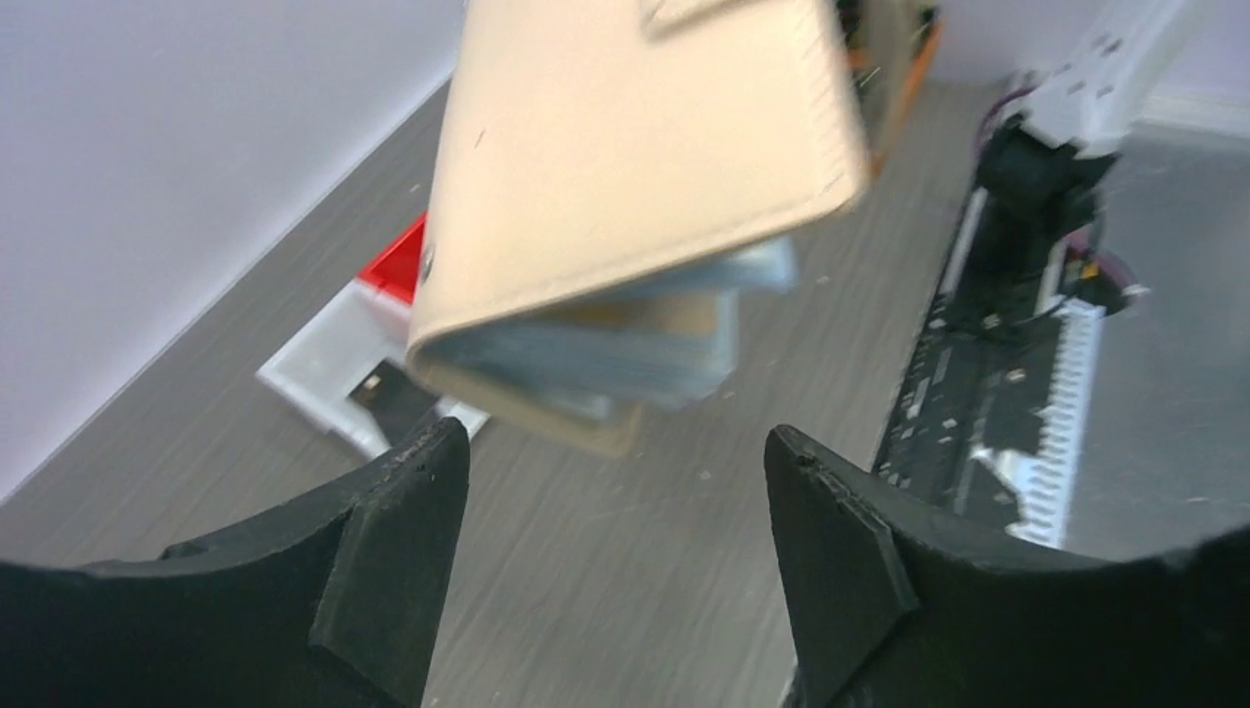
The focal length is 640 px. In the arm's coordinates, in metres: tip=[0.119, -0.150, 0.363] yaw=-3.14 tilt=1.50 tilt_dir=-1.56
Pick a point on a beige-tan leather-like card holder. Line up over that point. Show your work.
Beige-tan leather-like card holder: pixel (653, 133)
Where the gripper would land: (614, 434)
Gap right in the picture ≈ 0.017 m
Gap up in the picture ≈ 0.019 m
Picture right, in the arm's axes = (cos(yaw), sin(yaw)) = (cos(-3.14), sin(-3.14)) = (-1.000, -0.002)
Picture up, in the arm's axes = (-sin(yaw), cos(yaw)) = (0.002, -1.000)
Move = gap right · picture right + gap up · picture up = 0.017 · (-1.000, -0.002) + 0.019 · (0.002, -1.000) = (-0.017, -0.019) m
Goal = tip + move = (0.119, -0.150) + (-0.017, -0.019) = (0.102, -0.169) m
Distance to move = √((-0.017)² + (-0.019)²) = 0.025 m
Already lined up (within 0.02 m)? 0.025 ≥ 0.02, so no
